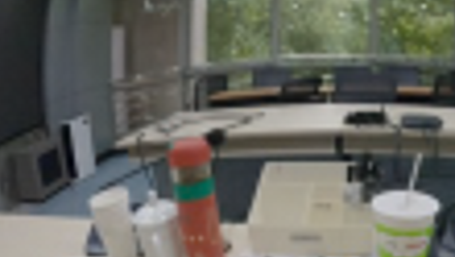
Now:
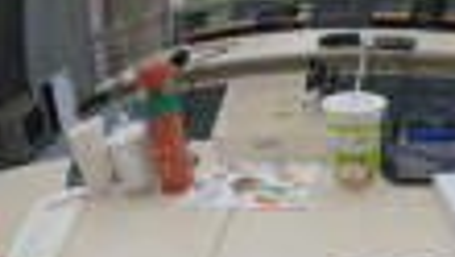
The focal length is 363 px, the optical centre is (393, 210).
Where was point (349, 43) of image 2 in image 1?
[376, 121]
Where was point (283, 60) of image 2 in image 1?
[310, 135]
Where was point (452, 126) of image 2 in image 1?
out of view
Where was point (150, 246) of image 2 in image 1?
out of view
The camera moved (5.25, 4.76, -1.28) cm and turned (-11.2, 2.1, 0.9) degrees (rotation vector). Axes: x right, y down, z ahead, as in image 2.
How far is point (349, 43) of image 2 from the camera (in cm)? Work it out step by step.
Match in image 1: (376, 121)
Lens distortion: too large to triangulate
Depth by eye ≈ 154.4 cm
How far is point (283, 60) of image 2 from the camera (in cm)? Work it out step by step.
Match in image 1: (310, 135)
Lens distortion: too large to triangulate
Depth by eye ≈ 152.1 cm
